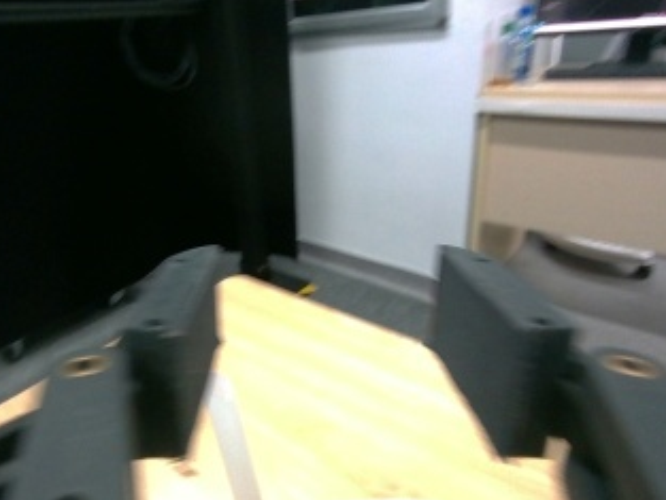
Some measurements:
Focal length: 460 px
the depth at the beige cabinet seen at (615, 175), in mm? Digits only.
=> 1301
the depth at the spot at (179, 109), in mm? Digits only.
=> 1605
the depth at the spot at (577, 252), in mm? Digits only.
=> 1917
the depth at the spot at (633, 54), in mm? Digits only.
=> 1590
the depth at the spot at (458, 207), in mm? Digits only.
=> 1599
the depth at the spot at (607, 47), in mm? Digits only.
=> 1871
